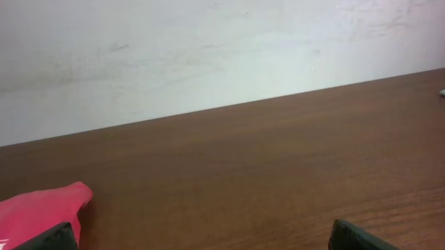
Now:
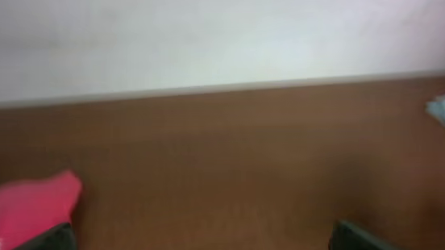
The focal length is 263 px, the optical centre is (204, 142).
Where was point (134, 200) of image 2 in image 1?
[144, 204]
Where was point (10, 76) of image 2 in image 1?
[30, 114]
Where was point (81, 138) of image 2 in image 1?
[93, 160]
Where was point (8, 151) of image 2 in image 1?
[24, 177]
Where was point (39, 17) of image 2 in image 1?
[57, 57]
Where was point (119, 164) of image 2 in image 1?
[130, 176]
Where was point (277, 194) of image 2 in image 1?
[296, 184]
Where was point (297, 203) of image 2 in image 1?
[319, 189]
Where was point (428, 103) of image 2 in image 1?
[441, 93]
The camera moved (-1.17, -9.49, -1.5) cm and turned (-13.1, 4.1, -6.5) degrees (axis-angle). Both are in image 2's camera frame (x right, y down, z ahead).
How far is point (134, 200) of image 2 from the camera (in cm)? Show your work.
In image 1: (144, 204)
Lens distortion: small
With the camera's turn undone = (144, 204) rotated by (13.1, -4.1, 6.5) degrees = (122, 135)
Parallax in y = 135 - 200 = -65 px
Pixels from centre = 135 - 142 = -7 px
Depth = (focal length * move down - pixels from centre * move ahead) / parallax = (263 * (-9.49) - (-7) * (-1.5)) / (-65) = (-2495.87 - 10.5) / (-65) = -2506.37 / (-65) = 38.6 cm
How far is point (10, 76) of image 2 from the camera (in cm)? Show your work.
In image 1: (30, 114)
Lens distortion: small
With the camera's turn undone = (30, 114) rotated by (13.1, -4.1, 6.5) degrees = (-2, 24)
Parallax in y = 24 - 76 = -52 px
Pixels from centre = 24 - 142 = -118 px
Depth = (focal length * move down - pixels from centre * move ahead) / parallax = (263 * (-9.49) - (-118) * (-1.5)) / (-52) = (-2495.87 - 177) / (-52) = -2672.87 / (-52) = 51.4 cm
